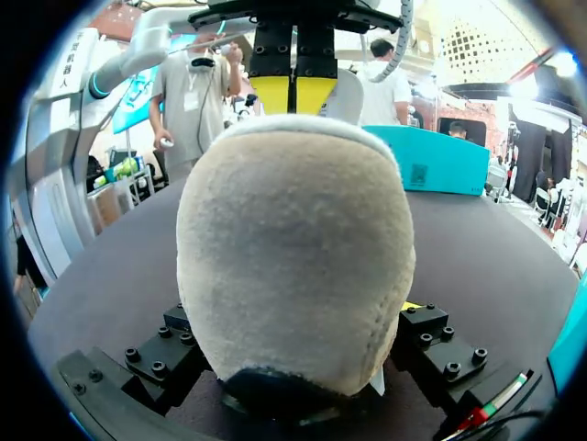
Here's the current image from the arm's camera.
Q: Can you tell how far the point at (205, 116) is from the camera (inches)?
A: About 29.8 in.
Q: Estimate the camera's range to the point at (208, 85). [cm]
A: About 70.9 cm.
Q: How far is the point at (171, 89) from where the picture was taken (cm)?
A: About 61.0 cm.
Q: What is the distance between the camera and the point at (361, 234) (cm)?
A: About 4.5 cm.
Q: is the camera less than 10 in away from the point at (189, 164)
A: No.
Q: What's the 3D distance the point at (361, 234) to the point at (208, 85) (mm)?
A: About 1113 mm.
